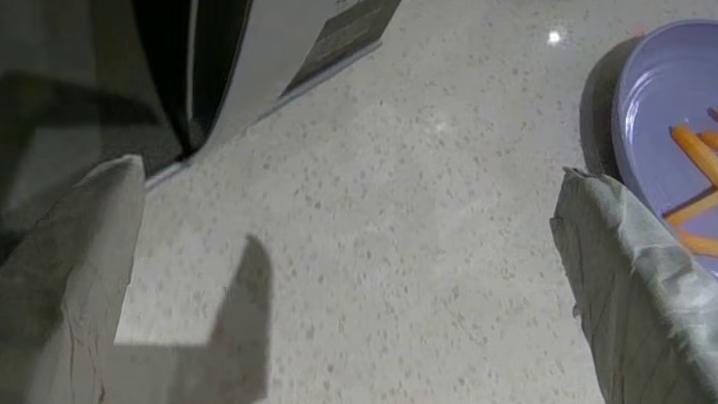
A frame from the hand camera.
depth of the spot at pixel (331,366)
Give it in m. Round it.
0.28 meters
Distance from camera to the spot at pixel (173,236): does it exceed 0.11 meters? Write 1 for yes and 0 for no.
1
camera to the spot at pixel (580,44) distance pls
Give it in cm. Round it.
41 centimeters
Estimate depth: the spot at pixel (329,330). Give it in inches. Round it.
11 inches
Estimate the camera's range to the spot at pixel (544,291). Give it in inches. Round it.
13 inches
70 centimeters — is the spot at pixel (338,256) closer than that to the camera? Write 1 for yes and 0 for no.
1
